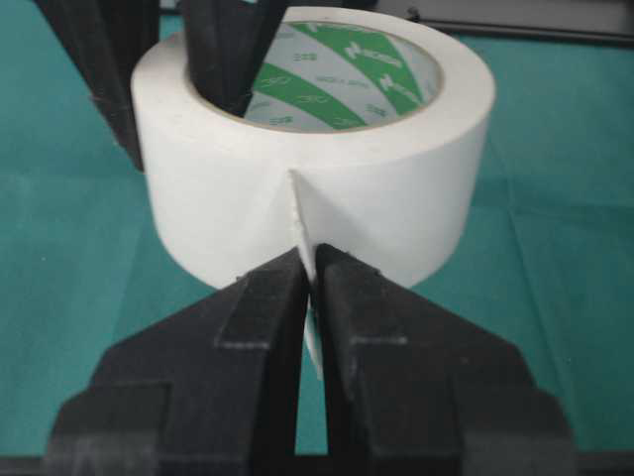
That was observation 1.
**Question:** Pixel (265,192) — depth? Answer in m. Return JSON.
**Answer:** {"estimate_m": 0.147}

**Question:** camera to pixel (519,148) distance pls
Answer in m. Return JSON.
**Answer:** {"estimate_m": 0.512}

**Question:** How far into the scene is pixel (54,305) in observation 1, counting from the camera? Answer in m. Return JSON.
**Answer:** {"estimate_m": 0.378}

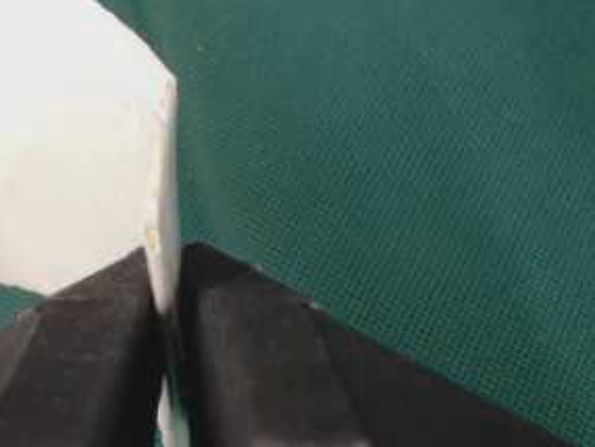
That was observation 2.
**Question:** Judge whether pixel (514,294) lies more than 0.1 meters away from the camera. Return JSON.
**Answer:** {"estimate": true}

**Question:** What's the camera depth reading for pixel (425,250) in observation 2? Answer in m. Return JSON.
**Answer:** {"estimate_m": 0.250}

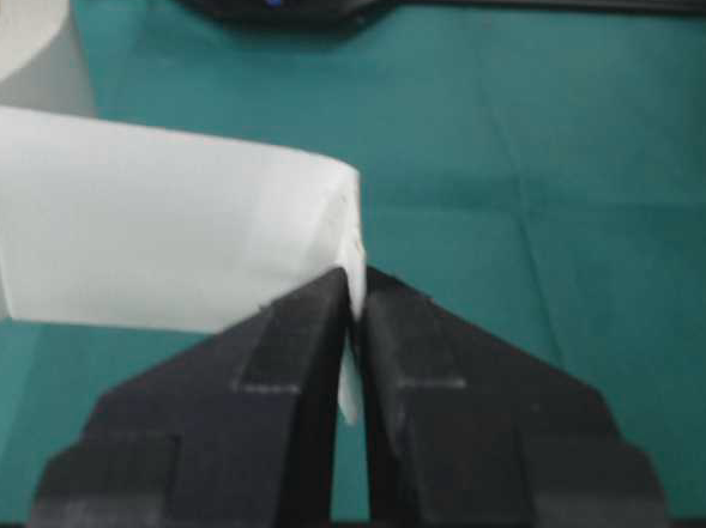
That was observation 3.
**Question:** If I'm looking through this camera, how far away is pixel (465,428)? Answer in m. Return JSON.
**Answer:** {"estimate_m": 0.078}

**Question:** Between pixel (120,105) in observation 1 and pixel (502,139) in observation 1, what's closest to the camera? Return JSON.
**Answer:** {"estimate": "pixel (120,105) in observation 1"}

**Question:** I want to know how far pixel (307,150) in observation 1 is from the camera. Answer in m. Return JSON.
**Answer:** {"estimate_m": 0.145}

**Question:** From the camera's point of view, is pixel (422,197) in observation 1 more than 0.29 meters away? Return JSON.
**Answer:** {"estimate": false}

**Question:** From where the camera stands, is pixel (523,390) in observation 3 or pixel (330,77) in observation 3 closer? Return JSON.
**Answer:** {"estimate": "pixel (523,390) in observation 3"}

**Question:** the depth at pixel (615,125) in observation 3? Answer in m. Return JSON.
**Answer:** {"estimate_m": 0.516}

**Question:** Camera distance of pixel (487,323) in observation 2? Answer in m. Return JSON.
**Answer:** {"estimate_m": 0.244}

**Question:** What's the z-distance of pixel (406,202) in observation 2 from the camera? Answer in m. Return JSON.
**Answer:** {"estimate_m": 0.255}

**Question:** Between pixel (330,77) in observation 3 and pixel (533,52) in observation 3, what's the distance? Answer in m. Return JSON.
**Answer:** {"estimate_m": 0.157}

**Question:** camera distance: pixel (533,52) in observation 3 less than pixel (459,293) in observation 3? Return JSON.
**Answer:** {"estimate": false}

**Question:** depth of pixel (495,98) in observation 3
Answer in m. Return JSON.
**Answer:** {"estimate_m": 0.530}

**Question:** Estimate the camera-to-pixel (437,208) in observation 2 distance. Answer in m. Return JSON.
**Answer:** {"estimate_m": 0.255}

